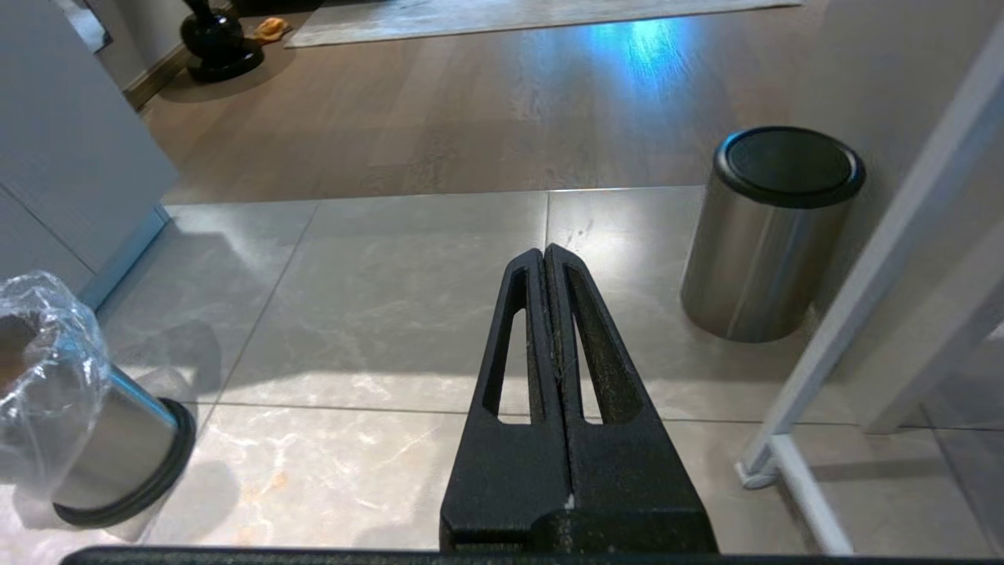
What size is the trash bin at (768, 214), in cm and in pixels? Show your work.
True span ≈ 35.9 cm
Edge pixels: (717, 335), (805, 129)
Span in pixels = sqrt((805 - 717)^2 + (335 - 129)^2) = 224 px
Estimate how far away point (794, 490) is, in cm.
56.4
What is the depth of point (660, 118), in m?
1.375
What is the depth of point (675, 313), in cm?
93.6
